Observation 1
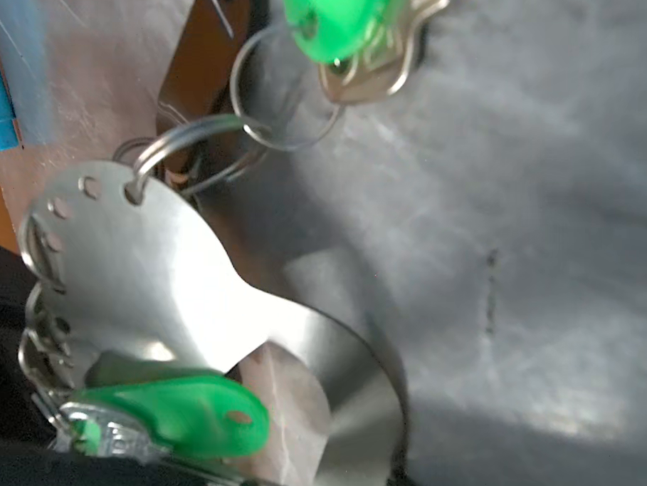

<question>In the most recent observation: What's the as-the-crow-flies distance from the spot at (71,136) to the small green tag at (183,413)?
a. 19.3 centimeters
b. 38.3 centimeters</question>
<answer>a. 19.3 centimeters</answer>
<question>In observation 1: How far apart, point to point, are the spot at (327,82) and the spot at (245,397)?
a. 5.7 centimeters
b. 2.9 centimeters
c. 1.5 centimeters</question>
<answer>a. 5.7 centimeters</answer>
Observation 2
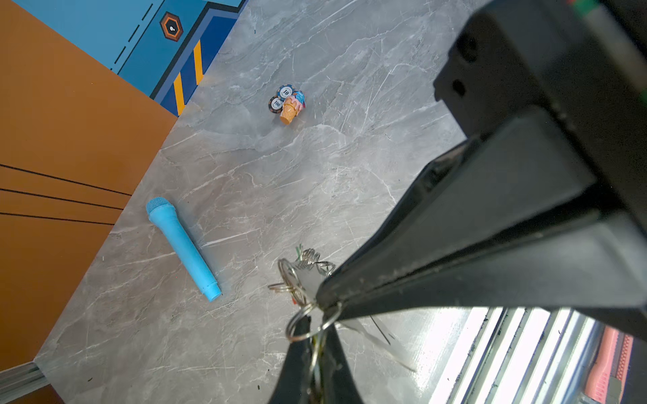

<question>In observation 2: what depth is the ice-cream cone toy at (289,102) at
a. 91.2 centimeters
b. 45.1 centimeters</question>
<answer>b. 45.1 centimeters</answer>
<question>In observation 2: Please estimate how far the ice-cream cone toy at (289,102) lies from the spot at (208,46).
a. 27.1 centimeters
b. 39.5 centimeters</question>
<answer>a. 27.1 centimeters</answer>
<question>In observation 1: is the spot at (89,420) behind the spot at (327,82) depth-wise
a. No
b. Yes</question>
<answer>b. Yes</answer>
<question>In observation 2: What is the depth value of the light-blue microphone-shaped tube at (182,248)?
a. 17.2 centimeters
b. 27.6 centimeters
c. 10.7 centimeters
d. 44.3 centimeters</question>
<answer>d. 44.3 centimeters</answer>
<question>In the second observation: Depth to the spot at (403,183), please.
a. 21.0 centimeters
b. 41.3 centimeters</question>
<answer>b. 41.3 centimeters</answer>
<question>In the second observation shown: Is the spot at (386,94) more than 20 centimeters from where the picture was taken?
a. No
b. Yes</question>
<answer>b. Yes</answer>
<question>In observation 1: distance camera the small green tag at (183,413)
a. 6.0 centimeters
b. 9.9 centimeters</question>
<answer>b. 9.9 centimeters</answer>
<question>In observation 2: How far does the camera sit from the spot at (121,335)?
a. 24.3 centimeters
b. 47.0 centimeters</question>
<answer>b. 47.0 centimeters</answer>
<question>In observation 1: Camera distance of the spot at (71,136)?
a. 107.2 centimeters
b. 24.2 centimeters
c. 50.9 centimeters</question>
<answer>b. 24.2 centimeters</answer>
